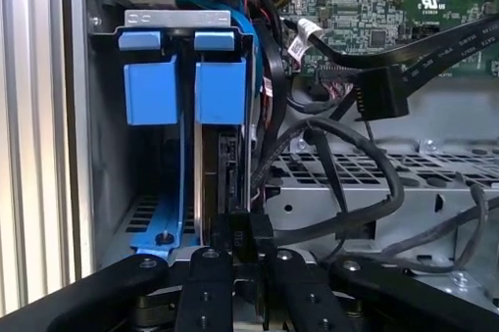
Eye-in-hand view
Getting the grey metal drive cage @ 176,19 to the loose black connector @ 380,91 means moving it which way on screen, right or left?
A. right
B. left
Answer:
A.
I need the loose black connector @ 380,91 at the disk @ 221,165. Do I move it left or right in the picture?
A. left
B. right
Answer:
A.
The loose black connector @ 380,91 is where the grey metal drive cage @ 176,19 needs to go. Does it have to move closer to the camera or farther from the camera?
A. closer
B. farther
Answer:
A.
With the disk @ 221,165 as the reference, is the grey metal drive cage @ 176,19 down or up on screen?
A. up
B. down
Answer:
A.
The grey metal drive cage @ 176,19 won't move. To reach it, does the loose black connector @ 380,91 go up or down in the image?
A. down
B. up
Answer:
B.
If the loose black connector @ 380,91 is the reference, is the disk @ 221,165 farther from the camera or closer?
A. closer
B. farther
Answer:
B.
